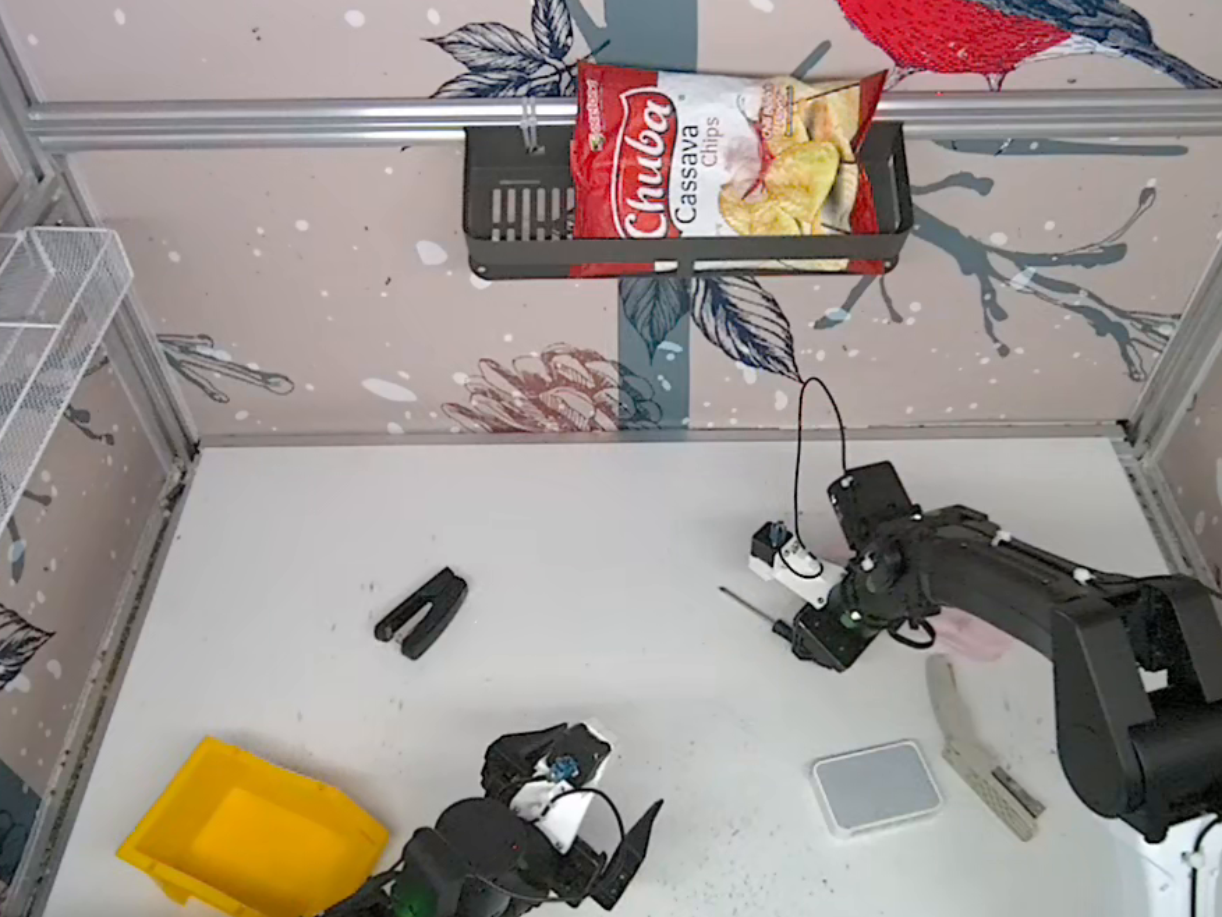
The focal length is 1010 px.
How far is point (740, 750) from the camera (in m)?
0.969
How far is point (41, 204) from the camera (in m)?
0.957
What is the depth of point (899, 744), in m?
0.954
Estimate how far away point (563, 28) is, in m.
0.918
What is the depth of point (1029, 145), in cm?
100.0
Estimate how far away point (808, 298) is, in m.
1.147
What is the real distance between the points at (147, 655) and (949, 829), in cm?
81.6
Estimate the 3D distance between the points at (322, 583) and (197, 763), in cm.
26.1
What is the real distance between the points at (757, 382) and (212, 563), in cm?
66.5
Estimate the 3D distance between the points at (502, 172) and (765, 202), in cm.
24.8
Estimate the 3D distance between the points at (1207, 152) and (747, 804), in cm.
77.4
